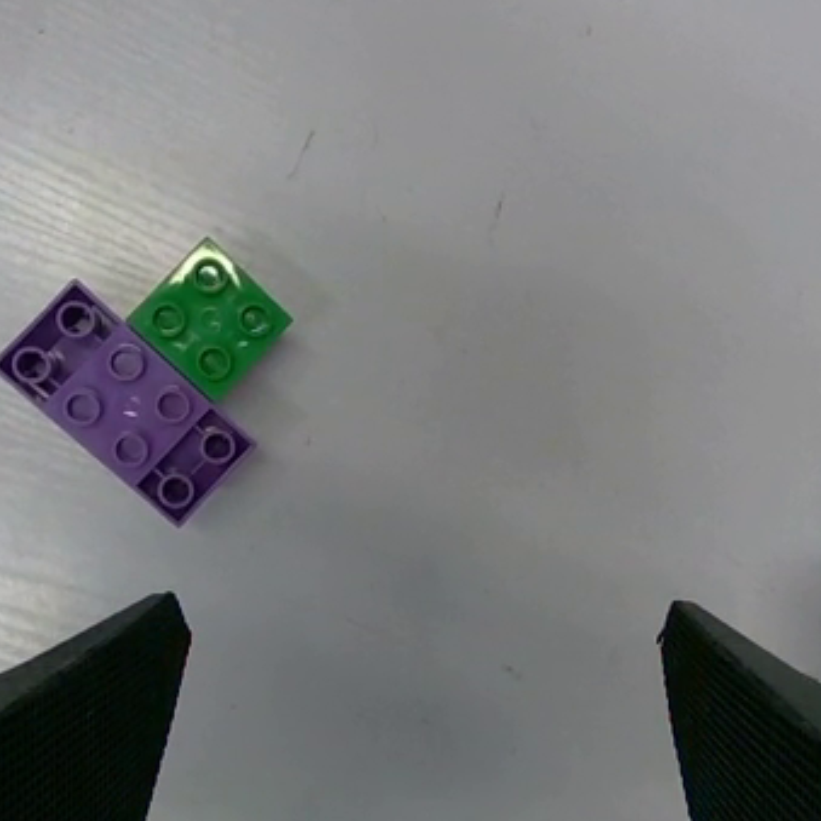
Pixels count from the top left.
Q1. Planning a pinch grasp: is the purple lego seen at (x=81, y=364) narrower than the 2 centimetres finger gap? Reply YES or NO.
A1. NO.

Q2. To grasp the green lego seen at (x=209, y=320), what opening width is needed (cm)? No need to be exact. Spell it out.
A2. Three centimetres.

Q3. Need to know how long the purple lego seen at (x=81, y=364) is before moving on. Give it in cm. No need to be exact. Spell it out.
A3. Six centimetres.

